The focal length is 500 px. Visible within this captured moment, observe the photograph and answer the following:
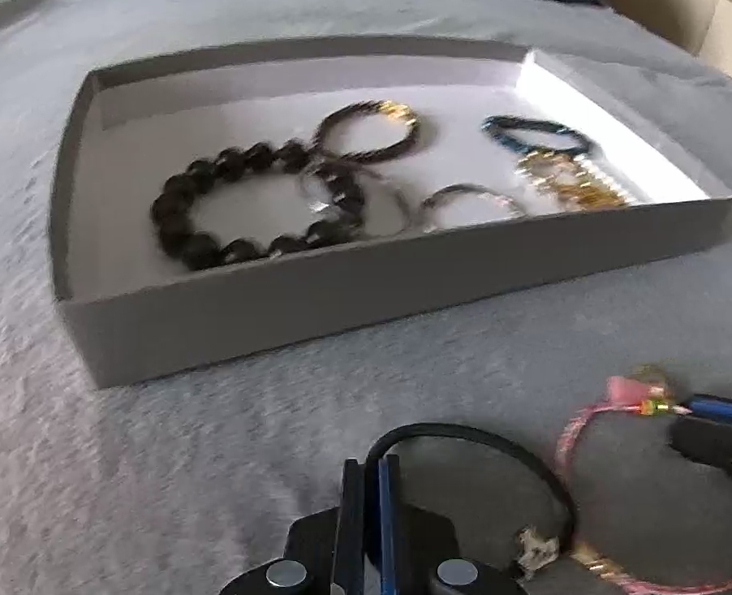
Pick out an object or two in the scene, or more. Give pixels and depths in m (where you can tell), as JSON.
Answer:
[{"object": "large black bead bracelet", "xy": [245, 207]}, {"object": "small metal charm", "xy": [536, 551], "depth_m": 0.107}]

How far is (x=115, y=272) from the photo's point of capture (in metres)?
0.161

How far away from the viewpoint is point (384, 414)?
13.4 cm

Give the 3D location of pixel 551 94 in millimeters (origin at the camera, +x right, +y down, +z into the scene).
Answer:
(127, -144, 313)

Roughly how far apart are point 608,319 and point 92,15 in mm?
620

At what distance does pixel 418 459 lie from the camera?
12.6 centimetres

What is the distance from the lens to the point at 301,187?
20.8 centimetres

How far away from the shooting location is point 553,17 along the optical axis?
2.231 feet

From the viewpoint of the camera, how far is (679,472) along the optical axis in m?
0.127

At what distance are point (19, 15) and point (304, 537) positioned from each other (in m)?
0.738

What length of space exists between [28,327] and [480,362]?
0.151 m

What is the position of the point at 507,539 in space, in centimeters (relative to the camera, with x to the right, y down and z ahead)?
(3.6, 6.0, 11.1)

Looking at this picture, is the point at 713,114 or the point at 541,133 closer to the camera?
the point at 541,133

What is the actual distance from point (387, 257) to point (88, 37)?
17.90 inches

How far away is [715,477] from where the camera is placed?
126 mm

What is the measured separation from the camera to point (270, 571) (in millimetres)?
73

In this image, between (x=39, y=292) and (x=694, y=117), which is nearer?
(x=39, y=292)

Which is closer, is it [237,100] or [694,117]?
[237,100]
